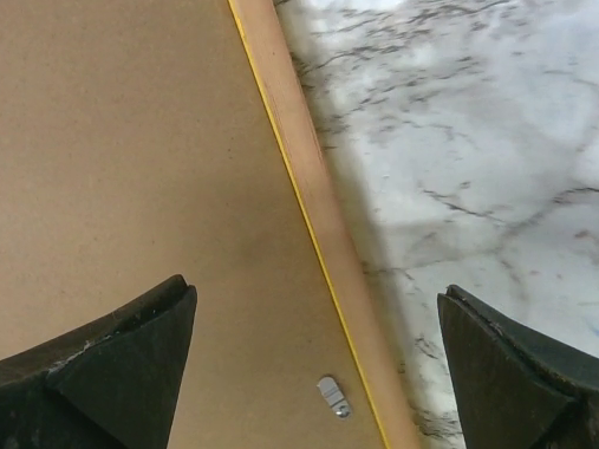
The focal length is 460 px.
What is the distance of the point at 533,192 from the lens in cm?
15.8

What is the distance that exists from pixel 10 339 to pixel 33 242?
0.038 metres

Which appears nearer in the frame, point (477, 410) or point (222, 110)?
point (477, 410)

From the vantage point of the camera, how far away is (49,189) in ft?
0.581

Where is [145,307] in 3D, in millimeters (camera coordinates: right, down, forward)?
(-39, 22, 122)

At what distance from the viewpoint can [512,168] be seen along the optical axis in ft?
0.524

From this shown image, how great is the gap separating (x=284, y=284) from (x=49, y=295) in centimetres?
9.0

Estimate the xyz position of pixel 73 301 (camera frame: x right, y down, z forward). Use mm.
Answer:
(-86, 30, 182)

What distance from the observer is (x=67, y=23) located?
174 millimetres

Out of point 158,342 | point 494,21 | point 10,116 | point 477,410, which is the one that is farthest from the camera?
point 10,116

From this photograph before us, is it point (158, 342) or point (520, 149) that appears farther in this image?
point (520, 149)

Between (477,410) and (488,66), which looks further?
(488,66)

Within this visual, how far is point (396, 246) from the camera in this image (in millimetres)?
197

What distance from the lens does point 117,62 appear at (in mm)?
178

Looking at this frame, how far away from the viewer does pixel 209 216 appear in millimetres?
189

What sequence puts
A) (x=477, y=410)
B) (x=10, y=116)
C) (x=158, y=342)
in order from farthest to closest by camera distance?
(x=10, y=116), (x=158, y=342), (x=477, y=410)

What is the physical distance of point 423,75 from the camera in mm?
167

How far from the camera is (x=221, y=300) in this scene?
19.3 centimetres

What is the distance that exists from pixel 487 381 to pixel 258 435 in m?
0.131

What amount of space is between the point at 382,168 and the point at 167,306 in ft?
0.331

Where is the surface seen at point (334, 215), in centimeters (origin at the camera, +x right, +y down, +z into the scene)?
(1.5, -0.4, 19.7)

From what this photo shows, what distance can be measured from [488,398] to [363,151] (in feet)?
0.380

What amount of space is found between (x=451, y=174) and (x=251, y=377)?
0.388 feet
